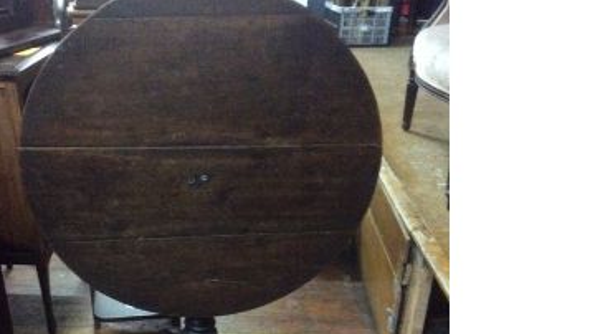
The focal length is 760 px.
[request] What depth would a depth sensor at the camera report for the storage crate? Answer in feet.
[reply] It's about 13.1 feet away.
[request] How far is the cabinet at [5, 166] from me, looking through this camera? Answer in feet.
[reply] It's roughly 6.5 feet from the lens.
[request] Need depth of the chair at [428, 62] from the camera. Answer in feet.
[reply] Approximately 7.2 feet.
